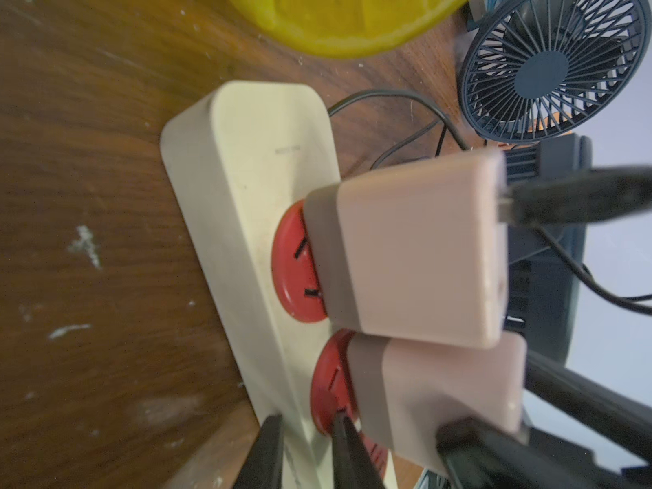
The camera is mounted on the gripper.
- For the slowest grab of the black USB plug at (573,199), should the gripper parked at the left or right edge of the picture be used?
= left
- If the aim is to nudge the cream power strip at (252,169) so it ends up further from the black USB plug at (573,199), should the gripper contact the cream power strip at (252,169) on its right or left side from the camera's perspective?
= right
